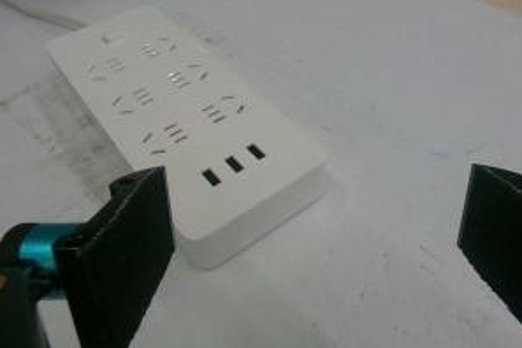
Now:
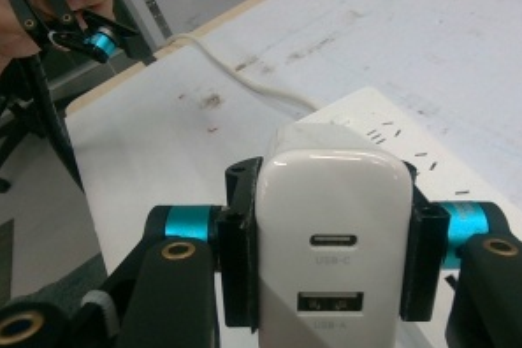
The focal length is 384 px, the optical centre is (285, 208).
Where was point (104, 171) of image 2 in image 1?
out of view
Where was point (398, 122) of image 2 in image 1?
[175, 38]
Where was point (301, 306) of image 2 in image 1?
moved
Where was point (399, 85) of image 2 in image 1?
[190, 15]
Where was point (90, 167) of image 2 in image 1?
out of view
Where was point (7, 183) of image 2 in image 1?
out of view
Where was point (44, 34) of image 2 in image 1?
moved
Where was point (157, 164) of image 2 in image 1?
out of view
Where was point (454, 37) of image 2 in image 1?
out of view
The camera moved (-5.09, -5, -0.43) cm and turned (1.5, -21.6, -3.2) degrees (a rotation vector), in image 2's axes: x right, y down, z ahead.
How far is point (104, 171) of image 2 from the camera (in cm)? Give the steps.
Match in image 1: out of view, so can't triangulate
Depth by eye ≈ 41.4 cm
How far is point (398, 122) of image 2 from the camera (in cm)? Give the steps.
Match in image 1: (175, 38)
Lens distortion: small
Without the rotation = (175, 38) rotated by (-1.5, 21.6, 3.2) degrees = (332, 53)
Shift in y = 53 - 122 = -69 px
Pixels from centre = 53 - 208 = -155 px
Depth = (focal length × move down - pixels from centre × move ahead) / shift = (384 × (-5) - (-155) × (-0.43)) / (-69) = (-1920 - 66.65) / (-69) = -1986.65 / (-69) = 28.8 cm
